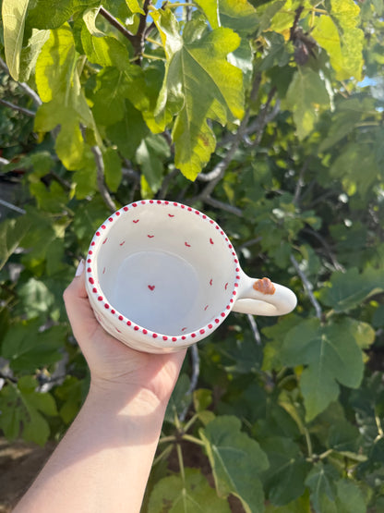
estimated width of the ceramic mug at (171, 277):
0.090m
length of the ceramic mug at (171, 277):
0.130m
